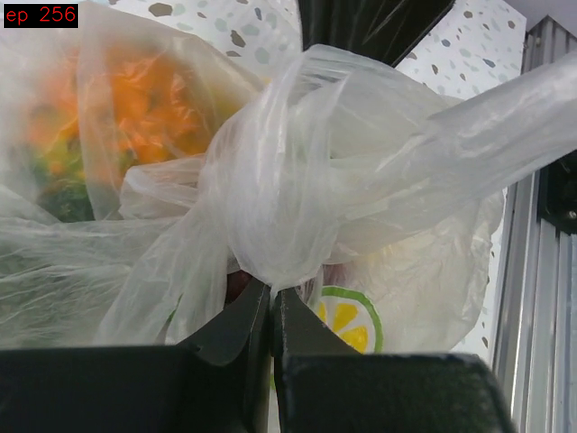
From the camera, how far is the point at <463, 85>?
17.3in
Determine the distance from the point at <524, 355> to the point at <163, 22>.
17.7in
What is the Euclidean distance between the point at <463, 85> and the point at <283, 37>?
9.5in
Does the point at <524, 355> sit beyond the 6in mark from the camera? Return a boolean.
True
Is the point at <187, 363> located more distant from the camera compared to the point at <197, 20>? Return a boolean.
False
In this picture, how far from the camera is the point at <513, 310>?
13.5in
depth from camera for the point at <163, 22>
12.2in
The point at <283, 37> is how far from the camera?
13.9in
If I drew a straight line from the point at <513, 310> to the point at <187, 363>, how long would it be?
15.3in
